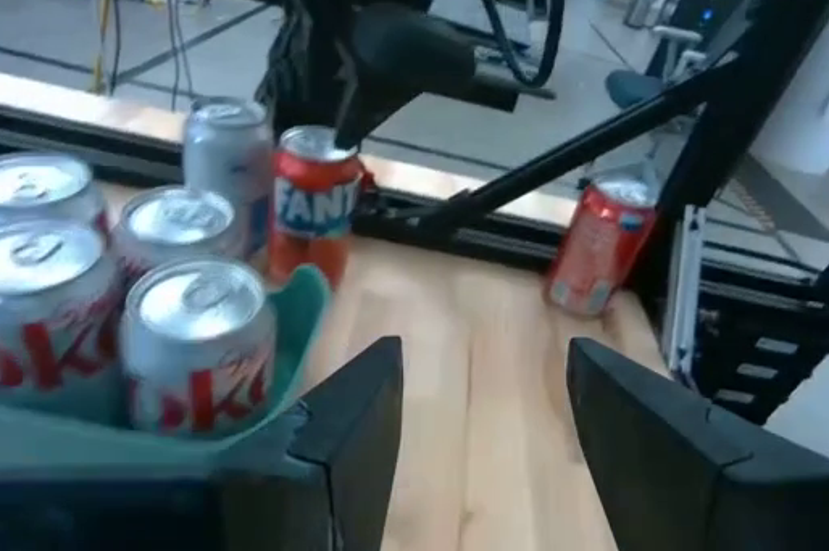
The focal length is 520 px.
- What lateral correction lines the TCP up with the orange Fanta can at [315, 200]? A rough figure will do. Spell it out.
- Left by ten centimetres
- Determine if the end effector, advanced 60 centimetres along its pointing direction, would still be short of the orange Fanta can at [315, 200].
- No
